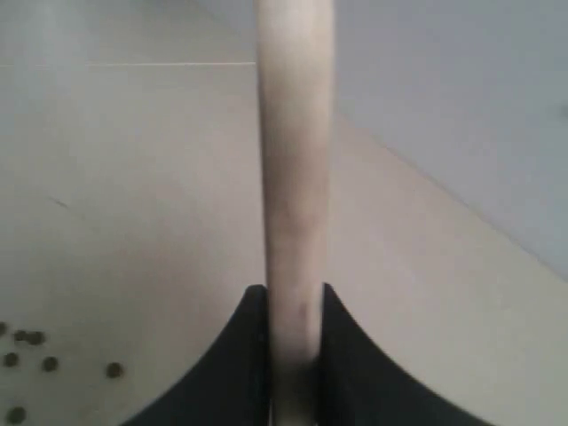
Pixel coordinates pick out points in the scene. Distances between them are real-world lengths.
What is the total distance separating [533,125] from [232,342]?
14.10 inches

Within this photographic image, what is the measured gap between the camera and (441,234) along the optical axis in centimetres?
39.4

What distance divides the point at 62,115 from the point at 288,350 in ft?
1.617

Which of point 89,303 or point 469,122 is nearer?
point 89,303

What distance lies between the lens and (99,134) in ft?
1.536

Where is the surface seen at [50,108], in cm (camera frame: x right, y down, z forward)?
(-26.6, -10.0, 50.5)

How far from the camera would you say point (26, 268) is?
0.295 m

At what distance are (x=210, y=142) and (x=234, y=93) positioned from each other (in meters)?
0.163

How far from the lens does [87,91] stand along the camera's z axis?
0.560 m

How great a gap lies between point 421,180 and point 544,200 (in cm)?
13.0

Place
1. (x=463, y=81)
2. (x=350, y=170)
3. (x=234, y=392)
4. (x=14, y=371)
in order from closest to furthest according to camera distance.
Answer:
(x=234, y=392)
(x=14, y=371)
(x=463, y=81)
(x=350, y=170)

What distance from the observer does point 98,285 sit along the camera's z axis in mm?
293

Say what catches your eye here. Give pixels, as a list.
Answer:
- handle [295,177]

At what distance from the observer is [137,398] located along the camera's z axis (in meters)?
0.231

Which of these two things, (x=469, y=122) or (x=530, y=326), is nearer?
(x=530, y=326)

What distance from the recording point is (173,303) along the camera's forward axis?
28.8cm

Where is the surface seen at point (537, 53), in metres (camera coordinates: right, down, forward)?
(0.200, -0.112, 0.347)

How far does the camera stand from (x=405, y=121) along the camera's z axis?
0.500m
